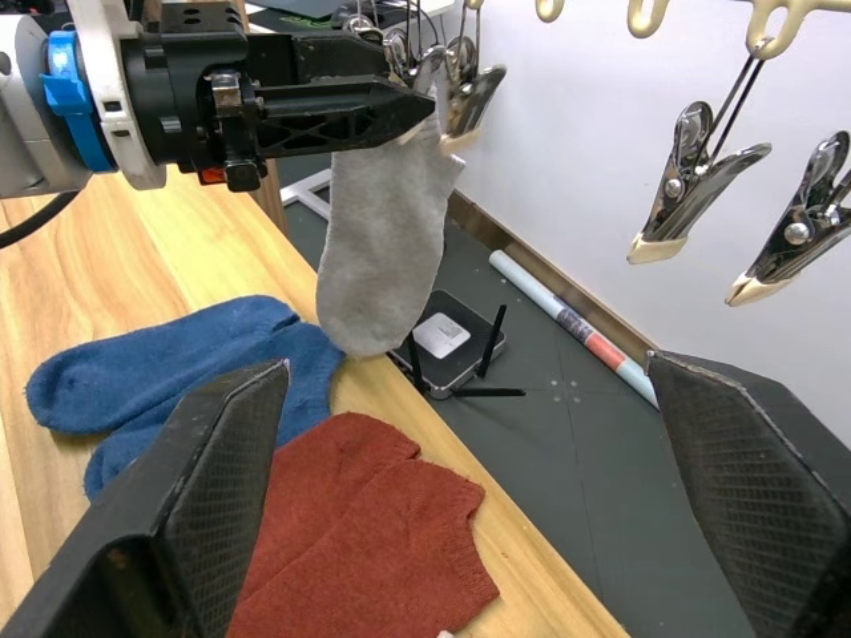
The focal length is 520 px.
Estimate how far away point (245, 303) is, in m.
0.422
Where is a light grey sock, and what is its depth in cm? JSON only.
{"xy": [391, 189], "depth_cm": 28.4}
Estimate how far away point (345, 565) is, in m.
0.289
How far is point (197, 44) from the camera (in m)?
0.172
